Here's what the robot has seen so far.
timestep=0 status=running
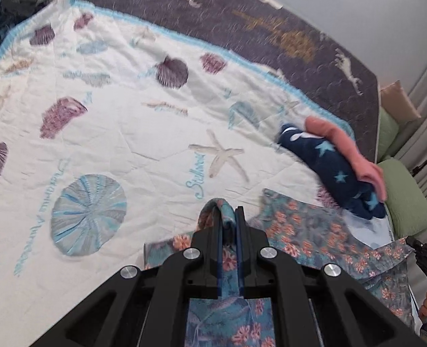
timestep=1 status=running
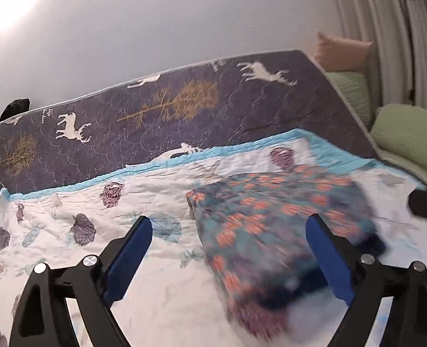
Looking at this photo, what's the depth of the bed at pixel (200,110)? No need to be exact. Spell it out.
eighty-one centimetres

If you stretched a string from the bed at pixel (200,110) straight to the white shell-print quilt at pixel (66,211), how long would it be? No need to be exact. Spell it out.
sixty-four centimetres

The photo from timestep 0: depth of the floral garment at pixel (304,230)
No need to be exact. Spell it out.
twenty-nine centimetres

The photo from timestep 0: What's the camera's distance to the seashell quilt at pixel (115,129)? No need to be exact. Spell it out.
thirty-one centimetres

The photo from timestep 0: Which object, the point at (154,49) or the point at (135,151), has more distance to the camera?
the point at (154,49)

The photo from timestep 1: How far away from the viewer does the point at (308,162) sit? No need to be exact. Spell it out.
sixty-five centimetres

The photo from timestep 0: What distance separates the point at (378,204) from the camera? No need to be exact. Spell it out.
thirty-eight centimetres

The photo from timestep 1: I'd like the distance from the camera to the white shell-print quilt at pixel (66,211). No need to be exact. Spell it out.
fifty-six centimetres

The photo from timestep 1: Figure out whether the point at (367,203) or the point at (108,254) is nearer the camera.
the point at (108,254)

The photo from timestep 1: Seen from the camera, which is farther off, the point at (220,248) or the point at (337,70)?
the point at (337,70)

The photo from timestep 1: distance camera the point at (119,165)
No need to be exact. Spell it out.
seventy-one centimetres

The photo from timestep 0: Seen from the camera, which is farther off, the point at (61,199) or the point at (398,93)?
the point at (398,93)

